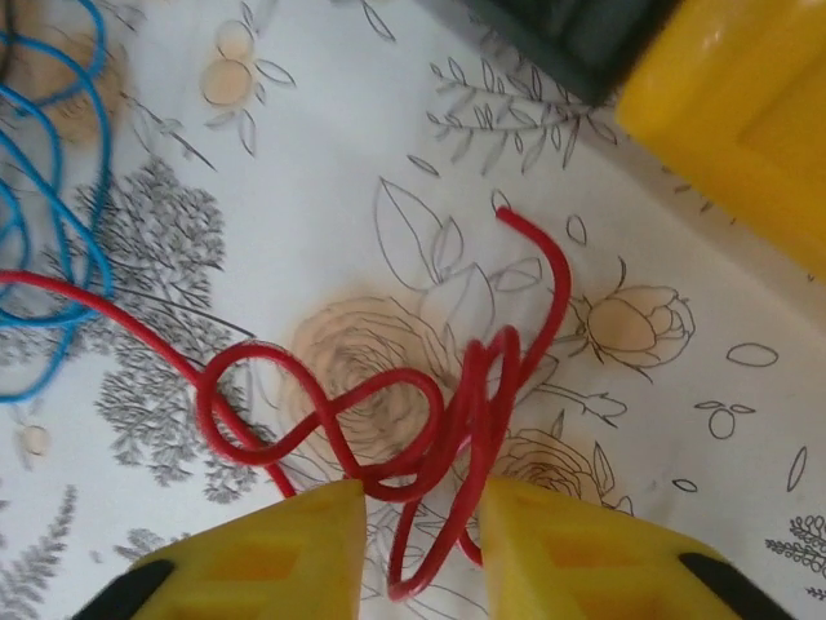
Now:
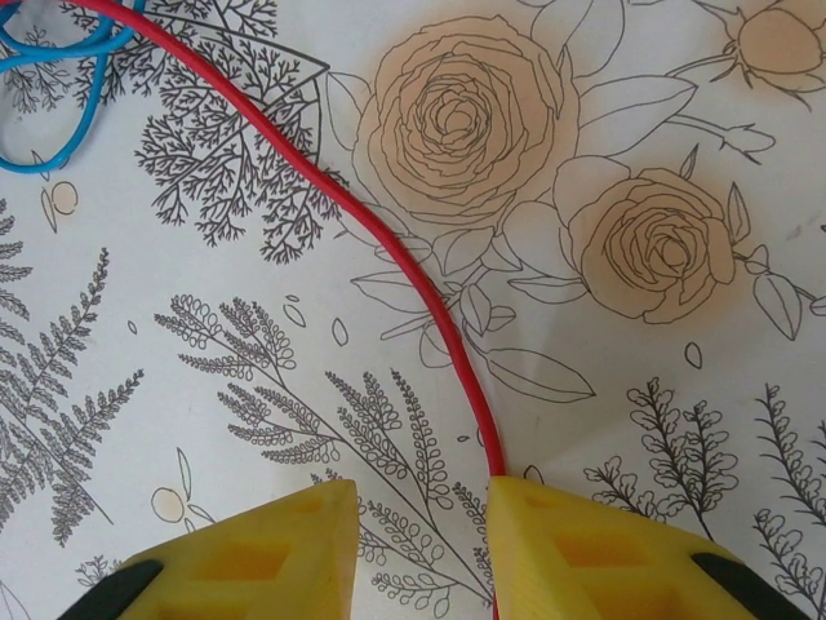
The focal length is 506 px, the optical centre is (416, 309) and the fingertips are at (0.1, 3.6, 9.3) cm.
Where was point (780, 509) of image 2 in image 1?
out of view
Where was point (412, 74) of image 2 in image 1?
[322, 344]
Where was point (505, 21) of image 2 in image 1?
[396, 302]
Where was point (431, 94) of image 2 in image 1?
[339, 362]
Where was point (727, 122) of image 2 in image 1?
[585, 390]
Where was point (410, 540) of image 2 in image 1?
out of view
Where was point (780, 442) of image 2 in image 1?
out of view
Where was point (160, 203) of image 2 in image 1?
[117, 447]
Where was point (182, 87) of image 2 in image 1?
[133, 348]
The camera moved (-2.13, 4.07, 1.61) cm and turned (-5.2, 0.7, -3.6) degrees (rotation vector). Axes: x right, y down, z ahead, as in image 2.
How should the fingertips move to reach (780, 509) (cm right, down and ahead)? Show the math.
Same point in image 1: out of view, so can't triangulate
Depth by eye ≈ 8.7 cm
Right of the camera = (x − centre x) × depth / focal length = (780 − 416) × 8.7 / 506 = 6.3 cm
Down from the camera = (y − centre y) × depth / focal length = (509 − 309) × 8.7 / 506 = 3.4 cm
From the fingertips = (right, down, depth) − fingertips = (6.3, 3.4, 8.7) − (0.1, 3.6, 9.3) = (6.2, -0.2, -0.6) cm
Would closing now pinch that exact spot? no
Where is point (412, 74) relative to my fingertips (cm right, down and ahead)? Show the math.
Same point in image 1: (322, 344)
Lens distortion: small
Without the rotation = (322, 344) rotated by (5.2, -0.7, 3.6) degrees = (315, 292)
Shift in y = 292 − 74 = 218 px
Pixels from centre = 292 − 309 = -17 px
Depth = (focal length × move down − pixels from centre × move ahead) / shift = (506 × 4.07 − (-17) × 1.61) / 218 = (2059.42 − (-27.37)) / 218 = 2086.79 / 218 = 9.6 cm
Right of the camera = (x − centre x) × depth / focal length = (412 − 416) × 9.6 / 506 = -0.1 cm
Down from the camera = (y − centre y) × depth / focal length = (74 − 309) × 9.6 / 506 = -4.5 cm
From the fingertips = (right, down, depth) − fingertips = (-0.1, -4.5, 9.6) − (0.1, 3.6, 9.3) = (-0.2, -8.1, 0.3) cm
Would closing now pinch that exact spot? no
